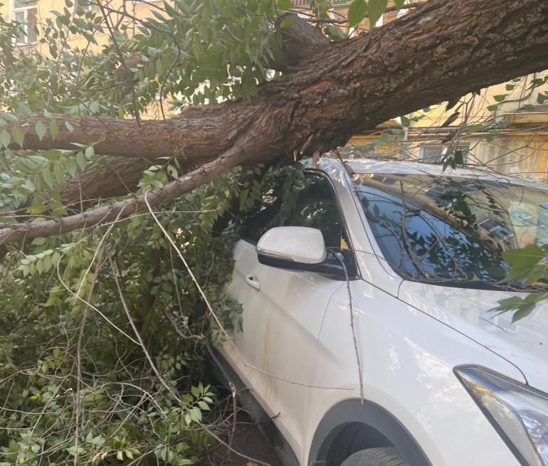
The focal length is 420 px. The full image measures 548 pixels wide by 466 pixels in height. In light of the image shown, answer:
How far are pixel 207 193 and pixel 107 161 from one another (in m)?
0.64

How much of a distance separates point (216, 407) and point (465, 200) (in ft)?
7.13

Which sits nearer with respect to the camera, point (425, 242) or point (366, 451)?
point (366, 451)

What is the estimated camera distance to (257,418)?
2404 millimetres

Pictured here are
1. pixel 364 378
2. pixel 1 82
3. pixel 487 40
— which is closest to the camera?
pixel 364 378

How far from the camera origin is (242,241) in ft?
9.98

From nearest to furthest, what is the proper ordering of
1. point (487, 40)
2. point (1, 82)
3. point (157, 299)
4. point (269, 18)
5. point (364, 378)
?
point (364, 378) → point (487, 40) → point (269, 18) → point (157, 299) → point (1, 82)

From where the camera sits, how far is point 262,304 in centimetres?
237

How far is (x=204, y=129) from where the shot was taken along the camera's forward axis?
241 centimetres

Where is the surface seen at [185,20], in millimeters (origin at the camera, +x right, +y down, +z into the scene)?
(-460, -1102, 2188)

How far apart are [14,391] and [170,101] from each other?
2.07 metres

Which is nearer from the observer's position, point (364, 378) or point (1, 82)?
point (364, 378)

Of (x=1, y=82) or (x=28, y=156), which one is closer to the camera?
(x=28, y=156)

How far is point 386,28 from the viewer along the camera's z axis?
81.3 inches

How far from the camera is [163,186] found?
82.0 inches

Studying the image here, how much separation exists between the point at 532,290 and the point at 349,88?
4.19 feet

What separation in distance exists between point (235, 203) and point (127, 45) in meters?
1.46

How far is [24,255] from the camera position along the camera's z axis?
2.20 meters

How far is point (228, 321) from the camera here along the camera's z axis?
8.60 feet

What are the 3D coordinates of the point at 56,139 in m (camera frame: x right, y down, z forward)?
(-1.09, -0.47, 2.11)

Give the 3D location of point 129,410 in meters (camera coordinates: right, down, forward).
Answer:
(-0.77, 0.94, 2.24)

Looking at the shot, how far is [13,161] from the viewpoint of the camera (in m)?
2.15

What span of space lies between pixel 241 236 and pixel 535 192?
75.2 inches
